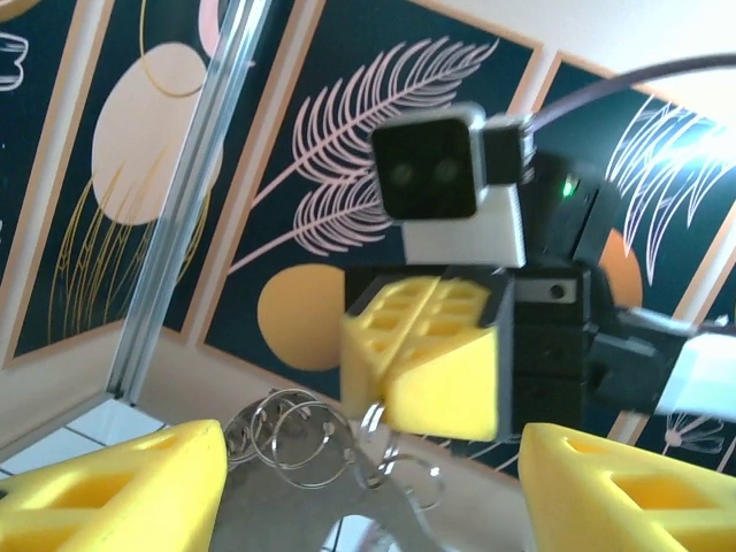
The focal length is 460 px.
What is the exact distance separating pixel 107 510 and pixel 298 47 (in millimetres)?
723

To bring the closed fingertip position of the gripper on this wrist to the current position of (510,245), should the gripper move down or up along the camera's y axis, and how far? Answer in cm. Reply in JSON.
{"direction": "up", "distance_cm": 4.8}

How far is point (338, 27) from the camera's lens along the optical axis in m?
0.665

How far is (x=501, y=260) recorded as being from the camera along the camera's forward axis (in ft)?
0.638

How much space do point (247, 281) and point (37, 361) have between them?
0.298 meters

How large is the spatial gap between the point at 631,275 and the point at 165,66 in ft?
2.324

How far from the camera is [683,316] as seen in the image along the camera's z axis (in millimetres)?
676

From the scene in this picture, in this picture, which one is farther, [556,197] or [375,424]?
[556,197]

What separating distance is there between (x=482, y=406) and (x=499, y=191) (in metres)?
0.090

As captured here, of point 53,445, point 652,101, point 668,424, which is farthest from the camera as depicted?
point 668,424

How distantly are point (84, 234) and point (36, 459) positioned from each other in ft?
0.907

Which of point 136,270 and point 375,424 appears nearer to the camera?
point 375,424

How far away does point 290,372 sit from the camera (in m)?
0.754

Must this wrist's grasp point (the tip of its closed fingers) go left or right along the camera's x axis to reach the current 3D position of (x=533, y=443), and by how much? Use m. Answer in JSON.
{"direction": "right", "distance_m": 0.031}

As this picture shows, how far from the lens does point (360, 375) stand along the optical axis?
5.12 inches

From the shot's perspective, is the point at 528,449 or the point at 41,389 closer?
the point at 528,449

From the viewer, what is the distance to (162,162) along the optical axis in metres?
0.646

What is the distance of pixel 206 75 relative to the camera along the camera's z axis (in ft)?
2.166

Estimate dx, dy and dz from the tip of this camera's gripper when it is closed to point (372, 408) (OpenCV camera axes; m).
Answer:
(0.000, 0.000, 0.024)

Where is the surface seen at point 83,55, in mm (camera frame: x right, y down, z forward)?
(-278, -219, 443)

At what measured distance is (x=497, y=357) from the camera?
132mm

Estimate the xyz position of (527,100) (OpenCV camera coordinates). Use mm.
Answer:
(233, -257, 653)

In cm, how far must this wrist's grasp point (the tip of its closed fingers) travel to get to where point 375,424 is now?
2.3

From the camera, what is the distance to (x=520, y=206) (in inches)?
9.50

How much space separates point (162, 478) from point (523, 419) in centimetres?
14.6

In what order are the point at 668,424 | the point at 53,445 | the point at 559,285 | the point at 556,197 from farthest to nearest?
1. the point at 668,424
2. the point at 53,445
3. the point at 556,197
4. the point at 559,285

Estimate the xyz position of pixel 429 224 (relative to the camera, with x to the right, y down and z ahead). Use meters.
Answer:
(0.027, -0.023, 0.196)
